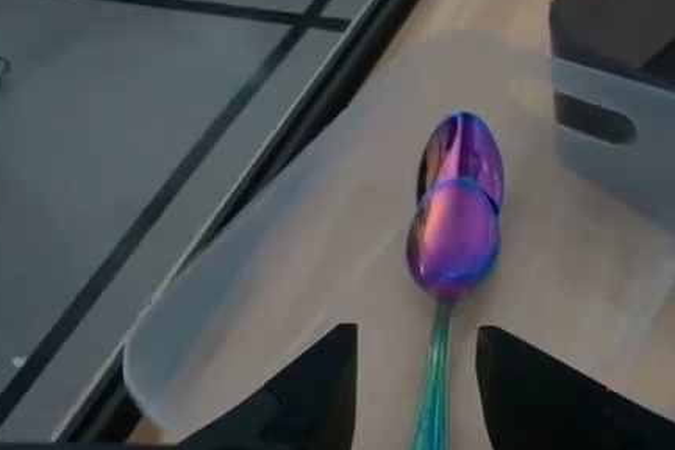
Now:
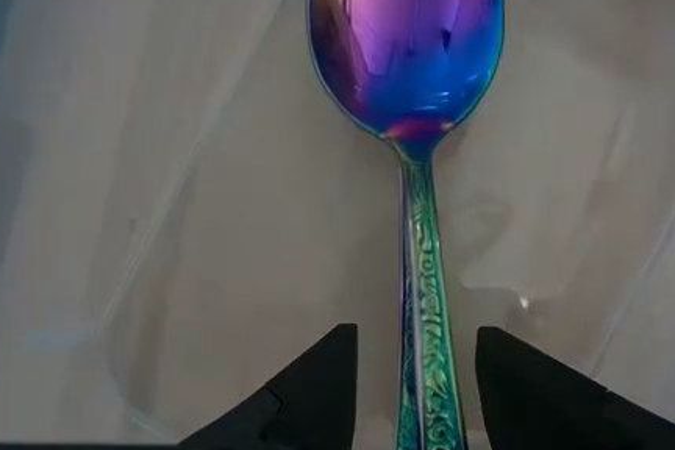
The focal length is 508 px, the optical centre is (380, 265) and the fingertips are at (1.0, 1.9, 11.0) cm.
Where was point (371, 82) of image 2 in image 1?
[428, 266]
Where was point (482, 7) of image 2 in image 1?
[484, 236]
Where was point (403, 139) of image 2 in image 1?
[438, 300]
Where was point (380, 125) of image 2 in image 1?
[427, 293]
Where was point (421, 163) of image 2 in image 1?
[446, 314]
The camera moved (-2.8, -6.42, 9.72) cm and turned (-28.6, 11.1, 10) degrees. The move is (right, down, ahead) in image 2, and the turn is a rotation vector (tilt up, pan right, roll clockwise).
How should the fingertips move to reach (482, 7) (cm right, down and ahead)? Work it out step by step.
Match in image 1: (484, 236)
Lens distortion: small
With the camera's turn undone = (484, 236) rotated by (28.6, -11.1, -10) degrees = (359, -59)
Parallax in x = 359 - 482 = -123 px
Pixels from centre = 359 - 380 = -21 px
Depth = (focal length * move right - pixels from centre * move ahead) / parallax = (508 * (-2.8) - (-21) * 9.72) / (-123) = (-1422.4 - (-204.12)) / (-123) = -1218.28 / (-123) = 9.9 cm
Right of the camera = (x - centre x) * depth / focal length = (482 - 380) * 9.9 / 508 = 2.0 cm
Down from the camera = (y - centre y) * depth / focal length = (7 - 265) * 9.9 / 508 = -5.0 cm
From the fingertips = (right, down, depth) - fingertips = (2.0, -5.0, 9.9) - (1.0, 1.9, 11.0) = (1.0, -6.9, -1.1) cm
If I closed now, would that point be between the fingertips? no
